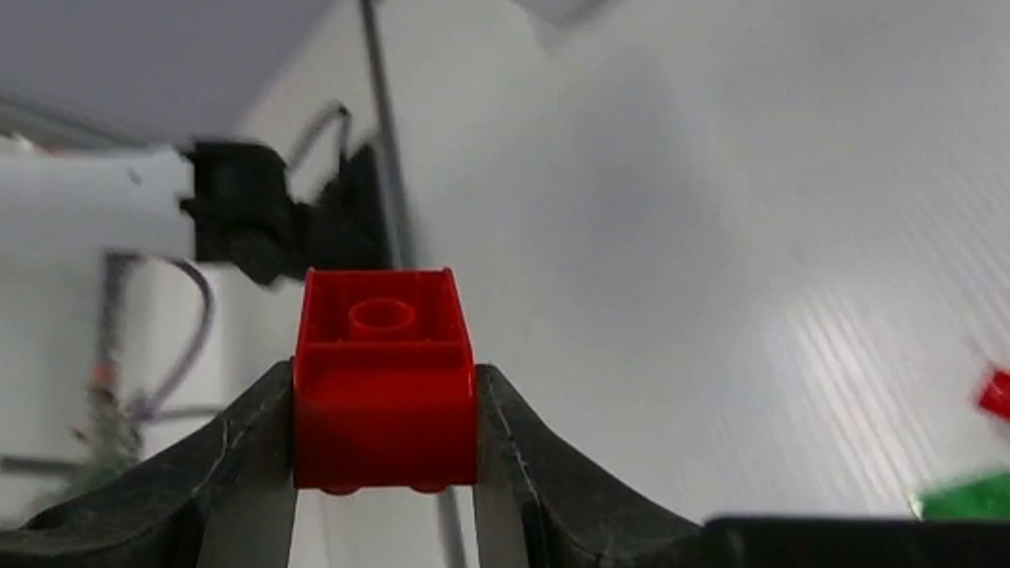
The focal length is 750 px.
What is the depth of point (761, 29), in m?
0.364
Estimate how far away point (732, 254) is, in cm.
34.8
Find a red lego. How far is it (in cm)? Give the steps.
Pixel: (385, 374)
Edges: (294, 382), (475, 382)
Apparent size = 475 - 294 = 181 px
True size ~ 3.1 cm
Depth = focal length * true size / apparent size = 750 * 3.1 / 181 = 12.8 cm
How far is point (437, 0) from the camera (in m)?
0.596
